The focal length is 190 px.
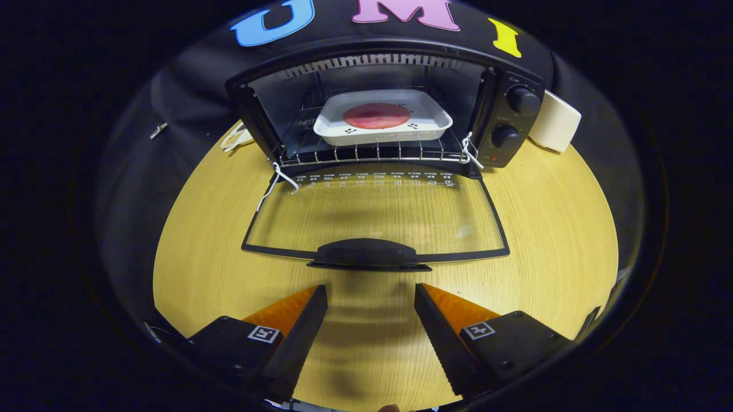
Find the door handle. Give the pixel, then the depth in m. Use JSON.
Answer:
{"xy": [366, 253], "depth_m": 0.200}

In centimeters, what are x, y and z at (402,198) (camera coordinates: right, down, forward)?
(4.1, -2.2, 23.8)

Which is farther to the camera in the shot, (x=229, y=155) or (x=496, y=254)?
(x=229, y=155)

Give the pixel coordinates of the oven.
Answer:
[378,109]

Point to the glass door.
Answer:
[378,214]

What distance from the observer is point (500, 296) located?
15.7cm

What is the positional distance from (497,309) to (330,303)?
0.638ft

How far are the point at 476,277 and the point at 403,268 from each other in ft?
0.29

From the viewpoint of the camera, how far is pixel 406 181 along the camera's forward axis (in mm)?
250

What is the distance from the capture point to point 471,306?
0.319ft

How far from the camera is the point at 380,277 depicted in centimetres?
19.7

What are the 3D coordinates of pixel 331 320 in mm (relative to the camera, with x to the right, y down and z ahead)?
(-45, 138, 177)

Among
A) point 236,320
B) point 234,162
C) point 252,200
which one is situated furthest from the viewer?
point 234,162

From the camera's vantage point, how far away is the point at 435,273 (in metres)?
0.19

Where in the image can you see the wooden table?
(544, 229)

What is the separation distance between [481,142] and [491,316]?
0.21 meters

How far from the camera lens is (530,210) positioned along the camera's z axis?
0.663 feet

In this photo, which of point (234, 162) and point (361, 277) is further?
point (234, 162)

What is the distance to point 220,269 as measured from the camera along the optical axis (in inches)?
8.67

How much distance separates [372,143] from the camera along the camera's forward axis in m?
0.20

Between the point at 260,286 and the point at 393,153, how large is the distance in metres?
0.26
